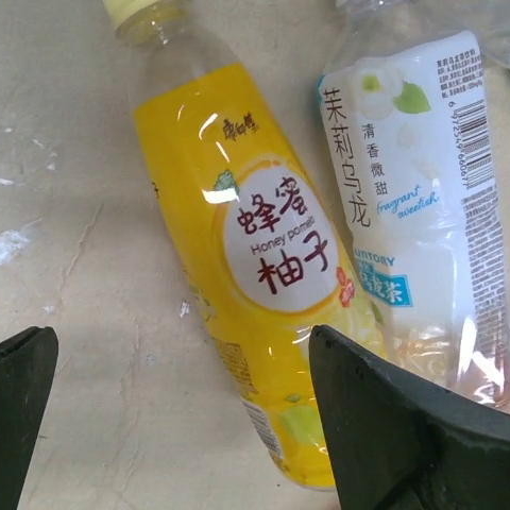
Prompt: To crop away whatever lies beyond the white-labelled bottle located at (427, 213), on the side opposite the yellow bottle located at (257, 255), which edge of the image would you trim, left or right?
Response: right

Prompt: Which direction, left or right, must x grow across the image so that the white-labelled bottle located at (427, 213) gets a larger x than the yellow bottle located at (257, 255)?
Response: right

